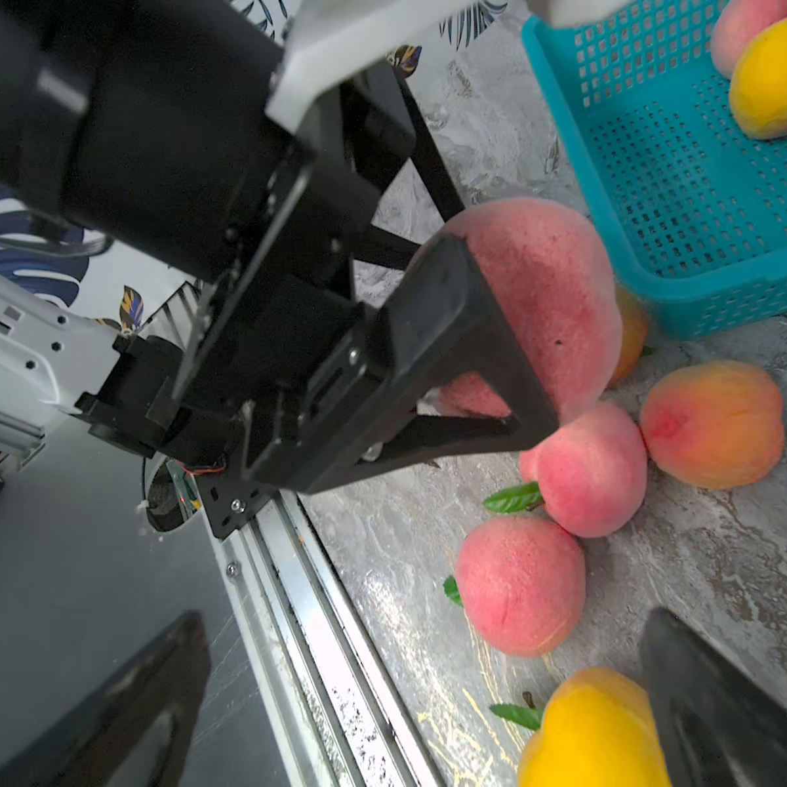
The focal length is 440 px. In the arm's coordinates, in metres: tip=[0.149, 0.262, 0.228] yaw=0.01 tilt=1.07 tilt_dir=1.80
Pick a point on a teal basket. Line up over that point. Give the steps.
Teal basket: pixel (744, 231)
Where the gripper would land: (561, 670)
Error right in the picture ≈ 0.183 m
Error up in the picture ≈ 0.275 m
Picture right, in the arm's axes = (cos(yaw), sin(yaw)) = (cos(0.01), sin(0.01)) = (1.000, 0.010)
Picture up, in the arm's axes = (-sin(yaw), cos(yaw)) = (-0.010, 1.000)
Move = error right * picture right + error up * picture up = 0.183 * (1.000, 0.010) + 0.275 * (-0.010, 1.000) = (0.180, 0.277) m
New position = tip + move = (0.149, 0.262) + (0.180, 0.277) = (0.329, 0.539) m
Distance to move = sqrt(0.180^2 + 0.277^2) = 0.330 m
Lined up before the move (within 0.02 m)? 0.330 >= 0.02, so no
